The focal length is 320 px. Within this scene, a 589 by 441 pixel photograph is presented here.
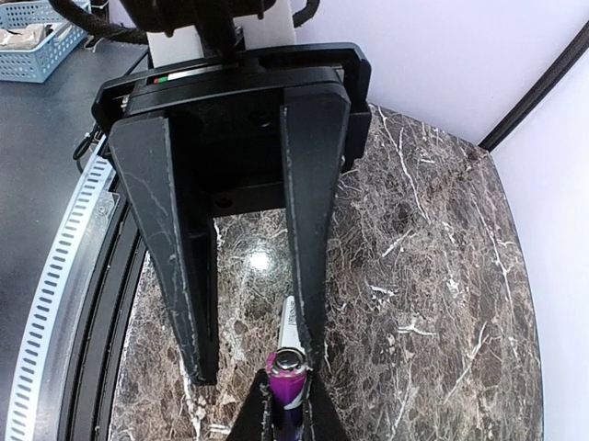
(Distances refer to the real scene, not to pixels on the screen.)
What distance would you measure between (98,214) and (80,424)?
257mm

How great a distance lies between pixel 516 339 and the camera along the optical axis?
0.443 m

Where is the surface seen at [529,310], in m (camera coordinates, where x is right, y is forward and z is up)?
(0.490, 0.485, -0.178)

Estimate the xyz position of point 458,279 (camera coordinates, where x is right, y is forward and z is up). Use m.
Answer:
(0.291, 0.470, -0.098)

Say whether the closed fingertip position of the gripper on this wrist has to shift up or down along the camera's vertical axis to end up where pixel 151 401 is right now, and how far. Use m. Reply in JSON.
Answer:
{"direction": "down", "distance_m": 0.141}

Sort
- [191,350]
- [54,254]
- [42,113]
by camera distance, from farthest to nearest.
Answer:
1. [42,113]
2. [54,254]
3. [191,350]

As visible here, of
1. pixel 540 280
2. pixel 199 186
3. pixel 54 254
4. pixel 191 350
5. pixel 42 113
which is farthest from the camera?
pixel 540 280

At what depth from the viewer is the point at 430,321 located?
0.418 meters

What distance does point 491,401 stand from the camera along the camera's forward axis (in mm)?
373

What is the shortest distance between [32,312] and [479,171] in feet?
2.865

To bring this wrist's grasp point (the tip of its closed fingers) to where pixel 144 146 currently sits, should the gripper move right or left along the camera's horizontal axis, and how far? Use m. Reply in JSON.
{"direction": "left", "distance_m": 0.040}

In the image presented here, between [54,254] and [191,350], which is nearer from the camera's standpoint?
[191,350]

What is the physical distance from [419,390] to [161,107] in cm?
43.9

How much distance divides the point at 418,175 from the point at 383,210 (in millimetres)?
137

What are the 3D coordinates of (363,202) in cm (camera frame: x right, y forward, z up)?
(12.2, 49.0, 3.0)

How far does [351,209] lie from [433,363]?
263 mm

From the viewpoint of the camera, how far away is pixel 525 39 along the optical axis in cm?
47.5

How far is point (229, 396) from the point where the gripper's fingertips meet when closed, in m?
0.262

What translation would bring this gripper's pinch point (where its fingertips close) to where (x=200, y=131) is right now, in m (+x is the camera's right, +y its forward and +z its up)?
(-0.028, 0.003, 0.081)

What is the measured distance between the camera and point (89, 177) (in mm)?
378

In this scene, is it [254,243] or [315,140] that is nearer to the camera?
[315,140]

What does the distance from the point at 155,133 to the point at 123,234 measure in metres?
0.327

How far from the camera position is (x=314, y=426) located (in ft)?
0.204

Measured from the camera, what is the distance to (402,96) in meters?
0.673

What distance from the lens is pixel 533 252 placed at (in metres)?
0.550

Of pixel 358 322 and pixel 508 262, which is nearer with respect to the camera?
pixel 358 322

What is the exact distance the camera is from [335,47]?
9.8 cm
